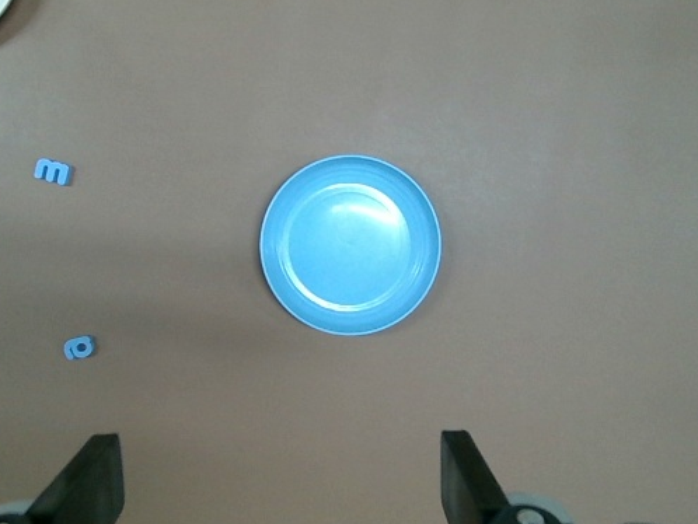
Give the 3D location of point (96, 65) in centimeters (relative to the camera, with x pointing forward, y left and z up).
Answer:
(58.4, 28.4, 22.1)

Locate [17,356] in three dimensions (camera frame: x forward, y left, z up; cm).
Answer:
(61.2, 38.7, -11.1)

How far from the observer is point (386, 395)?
2.084 feet

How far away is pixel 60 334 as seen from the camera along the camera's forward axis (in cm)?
61.2

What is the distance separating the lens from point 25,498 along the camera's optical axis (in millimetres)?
628

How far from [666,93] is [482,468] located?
0.63 metres

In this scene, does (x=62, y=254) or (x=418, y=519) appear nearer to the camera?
(x=62, y=254)

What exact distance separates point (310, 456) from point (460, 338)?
0.22 metres

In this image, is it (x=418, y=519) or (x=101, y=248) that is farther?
(x=418, y=519)

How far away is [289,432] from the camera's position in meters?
0.64

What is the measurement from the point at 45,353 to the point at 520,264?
55.7cm

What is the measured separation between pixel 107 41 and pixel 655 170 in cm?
63.3

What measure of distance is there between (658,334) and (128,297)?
2.001 ft

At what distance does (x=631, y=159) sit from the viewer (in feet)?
2.03

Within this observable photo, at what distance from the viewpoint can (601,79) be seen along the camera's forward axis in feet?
2.00

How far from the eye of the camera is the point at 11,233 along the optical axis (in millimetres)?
598

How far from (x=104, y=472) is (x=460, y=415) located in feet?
1.82

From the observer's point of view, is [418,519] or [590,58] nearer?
[590,58]

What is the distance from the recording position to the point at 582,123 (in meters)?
0.61

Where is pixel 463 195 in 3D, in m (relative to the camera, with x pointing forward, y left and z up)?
(0.616, -0.128, 0.075)

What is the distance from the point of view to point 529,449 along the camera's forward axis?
64.9cm
